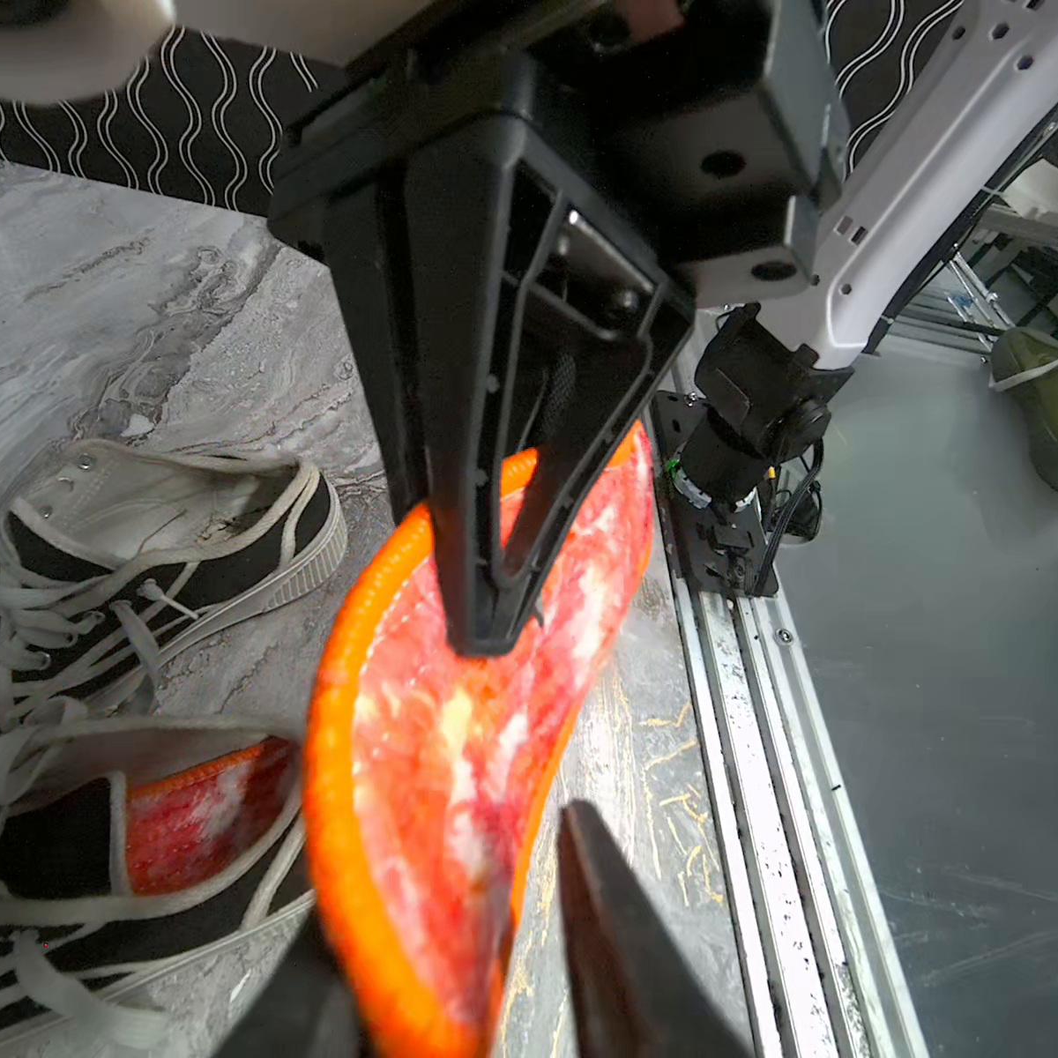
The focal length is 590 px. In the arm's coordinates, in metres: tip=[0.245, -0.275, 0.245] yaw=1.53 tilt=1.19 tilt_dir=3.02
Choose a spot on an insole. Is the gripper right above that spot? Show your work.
Insole: at (197, 817)
Going straight down, the gripper lands at: (486, 834)
Error right in the picture: about -0.095 m
Error up in the picture: about 0.048 m
Picture right, in the arm's axes = (cos(yaw), sin(yaw)) = (cos(1.53), sin(1.53)) = (0.041, 0.999)
Picture up, in the arm's axes = (-sin(yaw), cos(yaw)) = (-0.999, 0.041)
Move = error right * picture right + error up * picture up = -0.095 * (0.041, 0.999) + 0.048 * (-0.999, 0.041) = (-0.052, -0.093) m
Target = tip + move = (0.245, -0.275) + (-0.052, -0.093) = (0.193, -0.368) m
Length of the move = sqrt((-0.052)^2 + (-0.093)^2) = 0.107 m
Lined up (within 0.02 m)? 0.107 >= 0.02, so no
